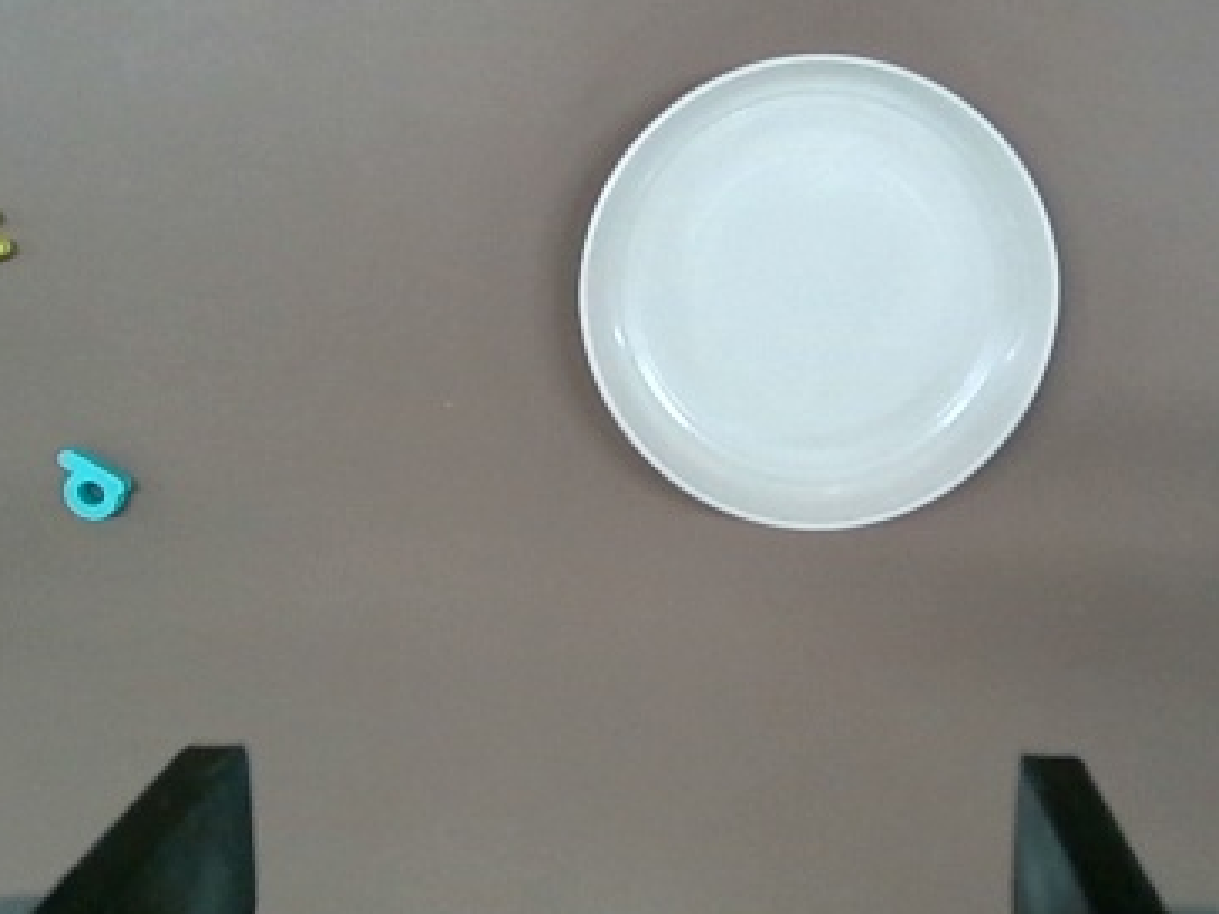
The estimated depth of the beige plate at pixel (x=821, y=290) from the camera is 55.6 centimeters.
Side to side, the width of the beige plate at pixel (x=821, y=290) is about 19.9 centimeters.
